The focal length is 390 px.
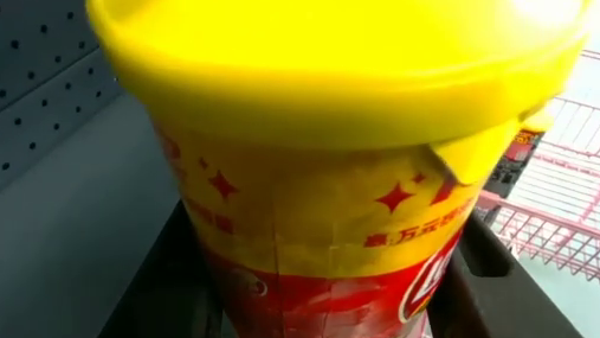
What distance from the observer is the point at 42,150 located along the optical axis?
30.6 centimetres

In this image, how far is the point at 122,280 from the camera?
0.24m

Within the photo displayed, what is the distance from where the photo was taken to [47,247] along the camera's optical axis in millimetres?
249

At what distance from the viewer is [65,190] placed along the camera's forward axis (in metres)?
0.28

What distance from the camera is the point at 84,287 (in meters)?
0.23

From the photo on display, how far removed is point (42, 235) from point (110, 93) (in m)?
0.16

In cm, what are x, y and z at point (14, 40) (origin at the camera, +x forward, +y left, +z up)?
(26.8, 20.4, 9.2)

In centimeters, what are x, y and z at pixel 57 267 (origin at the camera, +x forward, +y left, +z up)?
(24.0, 15.7, -6.4)

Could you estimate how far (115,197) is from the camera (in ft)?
0.92

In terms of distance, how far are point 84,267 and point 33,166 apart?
11.6cm

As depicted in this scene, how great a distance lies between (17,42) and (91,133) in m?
0.09

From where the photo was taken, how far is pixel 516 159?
1.857 ft

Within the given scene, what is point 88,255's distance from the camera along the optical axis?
24.7 cm

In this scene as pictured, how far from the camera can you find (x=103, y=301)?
0.23 m

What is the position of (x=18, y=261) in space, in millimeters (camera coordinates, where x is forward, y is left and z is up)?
(242, 184, -60)
